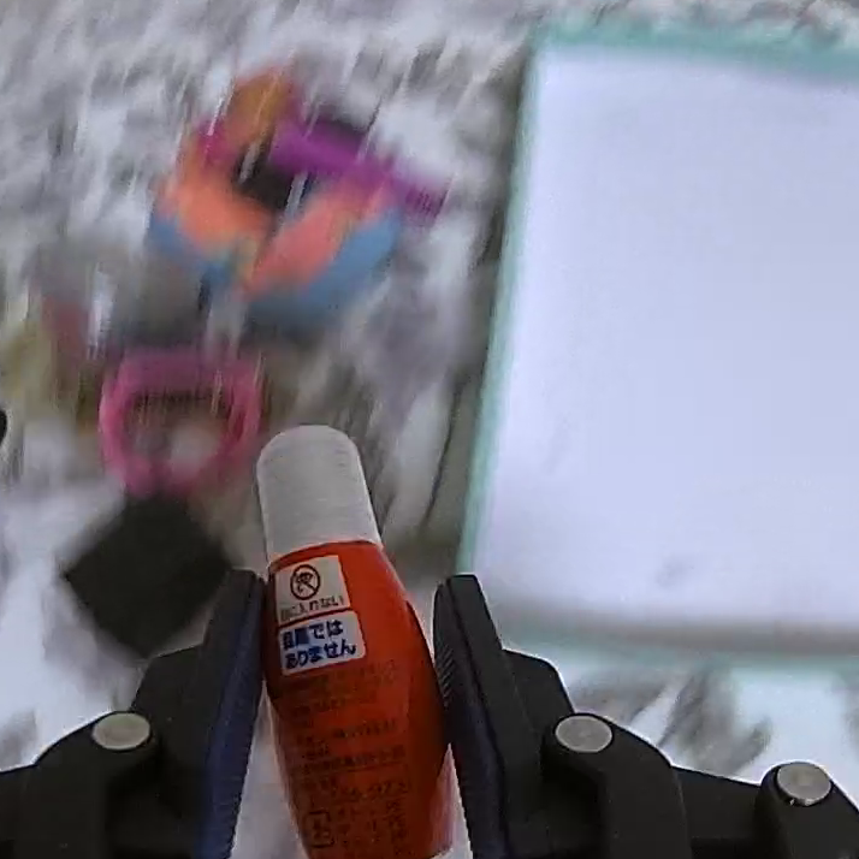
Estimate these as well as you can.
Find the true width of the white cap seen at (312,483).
0.018 metres wide.
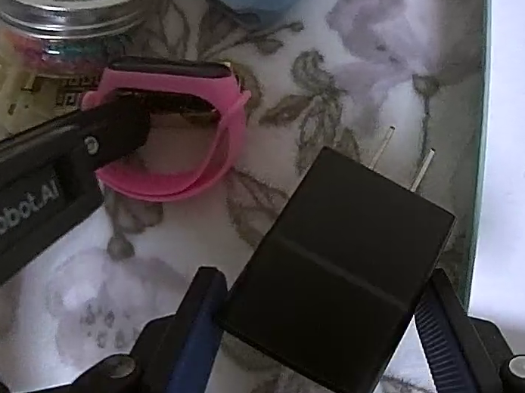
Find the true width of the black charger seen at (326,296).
0.038 metres wide.
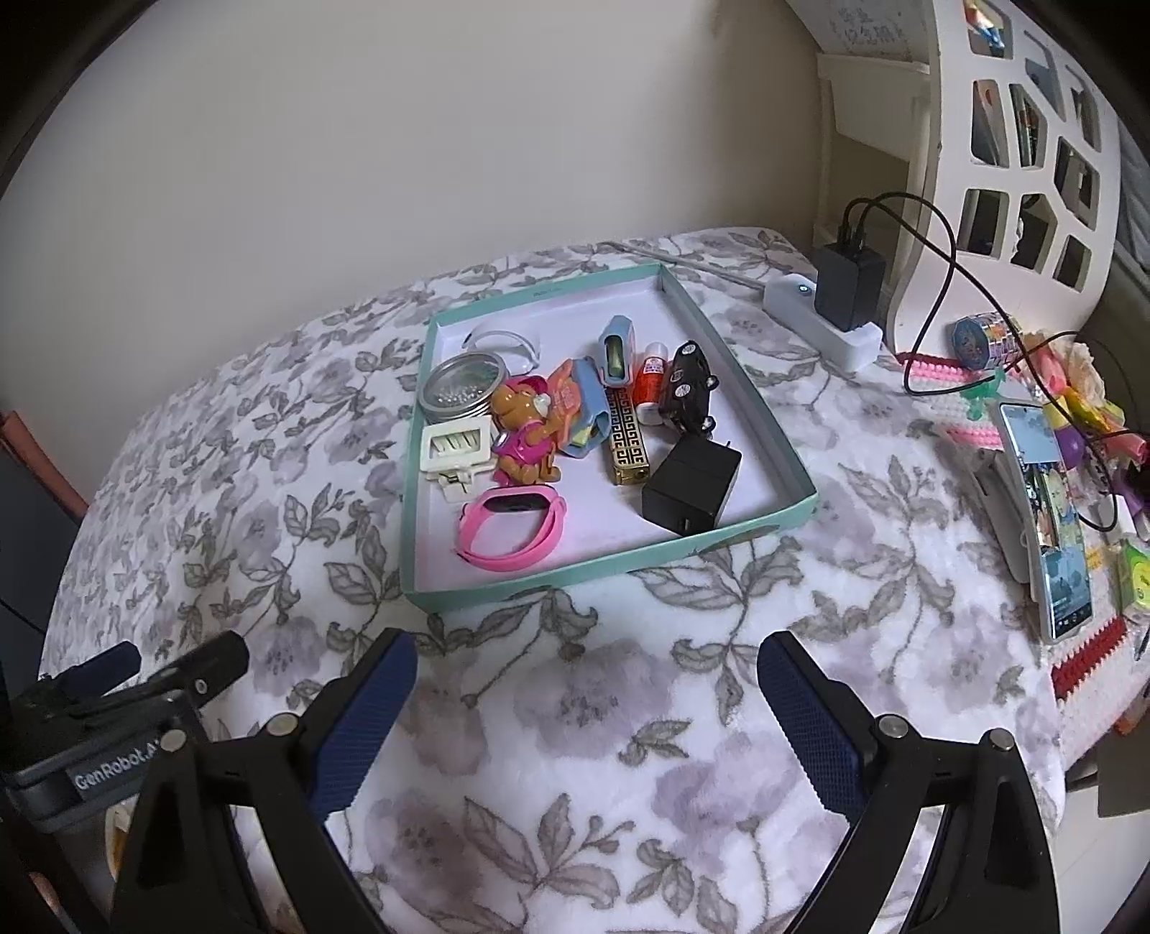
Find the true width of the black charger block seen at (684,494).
0.041 metres wide.
